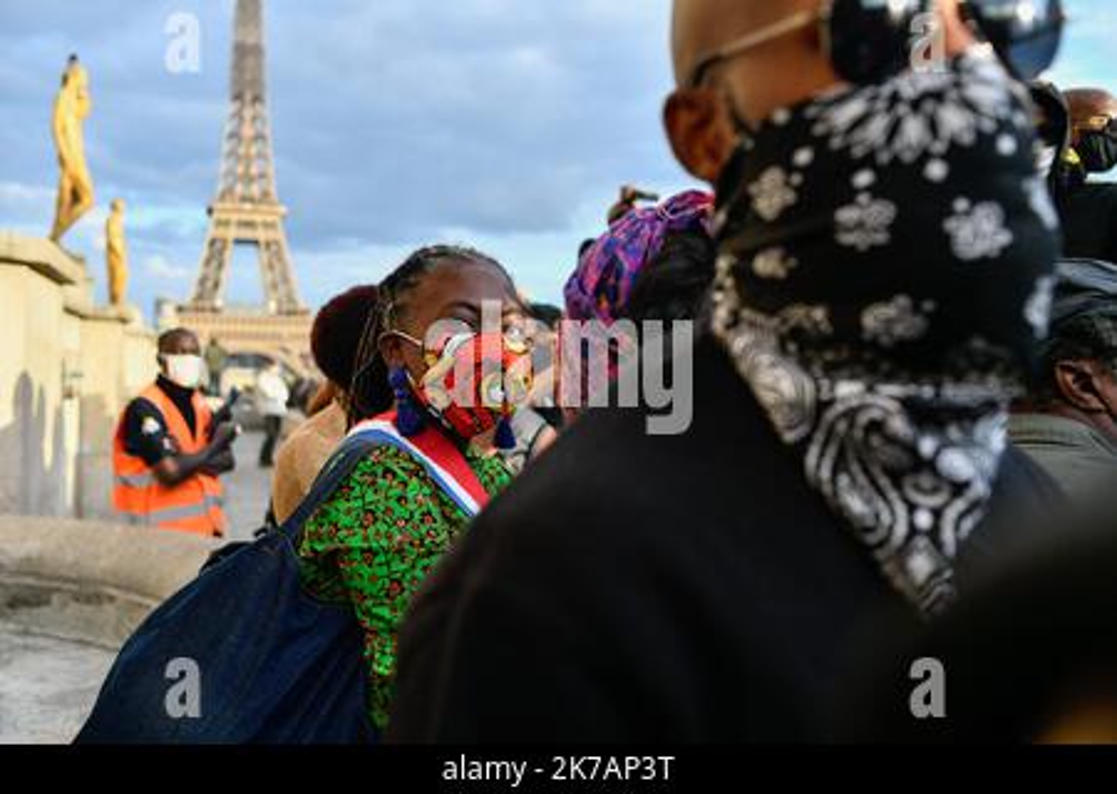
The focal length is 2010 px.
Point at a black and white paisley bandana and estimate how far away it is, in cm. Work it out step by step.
Pixel: (892, 298)
Endpoints: (892, 80), (917, 606)
Span in the image = sqrt((917 - 892)^2 + (606 - 80)^2) = 527 px
Real span ≈ 41.0 cm
Distance from the camera = focal length * real span / span in the image = 2010 * 41.0 / 527 = 156.4 cm
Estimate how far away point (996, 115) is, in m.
1.554
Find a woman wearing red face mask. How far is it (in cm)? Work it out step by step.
Pixel: (423, 440)
Endpoints: (373, 723), (472, 251)
Span in the image = sqrt((472 - 373)^2 + (723 - 251)^2) = 482 px
Real span ≈ 62.2 cm
Distance from the camera = focal length * real span / span in the image = 2010 * 62.2 / 482 = 259.4 cm
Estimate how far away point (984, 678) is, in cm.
138.2
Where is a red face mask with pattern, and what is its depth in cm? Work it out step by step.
Pixel: (477, 383)
Endpoints: (420, 400), (529, 365)
Span in the image = sqrt((529 - 420)^2 + (400 - 365)^2) = 114 px
Real span ≈ 14.9 cm
Distance from the camera = focal length * real span / span in the image = 2010 * 14.9 / 114 = 262.7 cm
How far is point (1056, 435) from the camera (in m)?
2.341
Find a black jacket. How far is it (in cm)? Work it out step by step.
Pixel: (649, 589)
Endpoints: (400, 658), (1041, 485)
Span in the image = sqrt((1041 - 400)^2 + (658 - 485)^2) = 664 px
Real span ≈ 49.9 cm
Distance from the camera = focal length * real span / span in the image = 2010 * 49.9 / 664 = 151.1 cm
